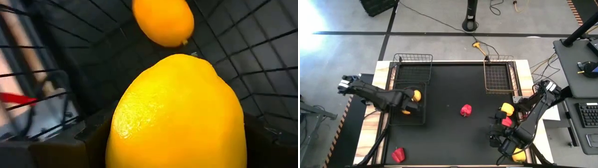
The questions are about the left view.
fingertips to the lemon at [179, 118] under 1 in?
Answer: no
